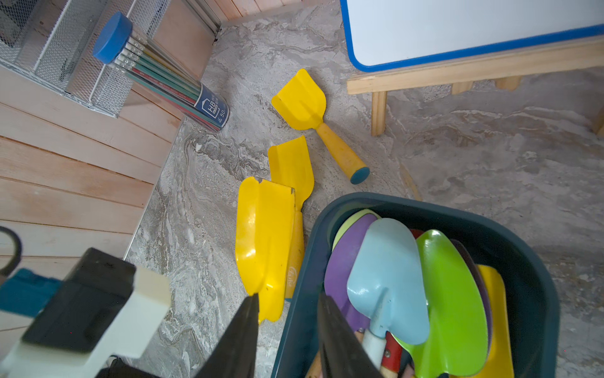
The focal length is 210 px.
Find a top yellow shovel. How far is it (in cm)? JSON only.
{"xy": [300, 103], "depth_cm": 34.2}
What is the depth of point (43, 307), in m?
0.09
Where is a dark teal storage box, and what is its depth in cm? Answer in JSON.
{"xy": [495, 248], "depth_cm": 16.5}
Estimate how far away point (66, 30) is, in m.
0.34
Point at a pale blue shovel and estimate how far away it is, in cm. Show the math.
Location: (384, 288)
Edges: (349, 298), (423, 286)
Size in the image = sqrt((423 - 349)^2 + (298 - 286)^2) = 75 px
Real size: about 6.4 cm
Distance = focal length * real size / size in the image = 210 * 6.4 / 75 = 17.9 cm
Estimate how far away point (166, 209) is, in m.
0.46
